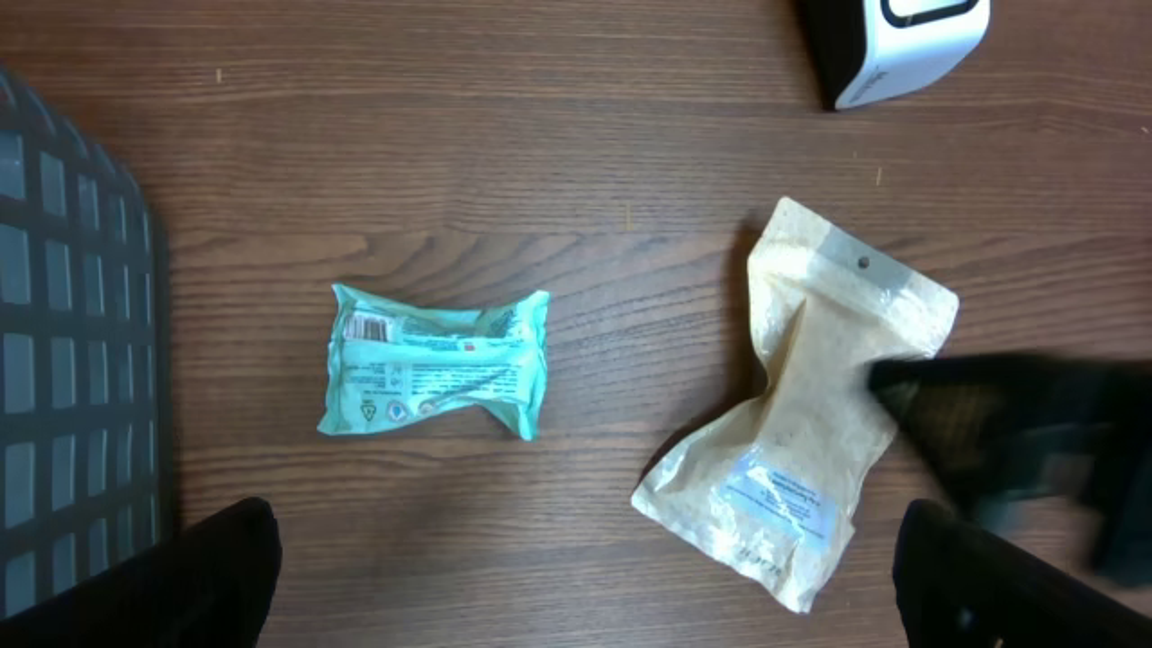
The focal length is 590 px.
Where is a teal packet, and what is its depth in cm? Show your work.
Pixel: (432, 360)
Edge pixels: (328, 359), (546, 365)
Apparent size = √((546 − 328)² + (365 − 359)²) = 218 px
Real size ≈ 12.3 cm
Distance from the camera = focal length × real size / apparent size = 590 × 12.3 / 218 = 33.3 cm
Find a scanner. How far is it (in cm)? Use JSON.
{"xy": [900, 47], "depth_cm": 35.0}
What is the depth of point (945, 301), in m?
0.362
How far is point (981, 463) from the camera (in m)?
0.190
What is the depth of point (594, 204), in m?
0.374
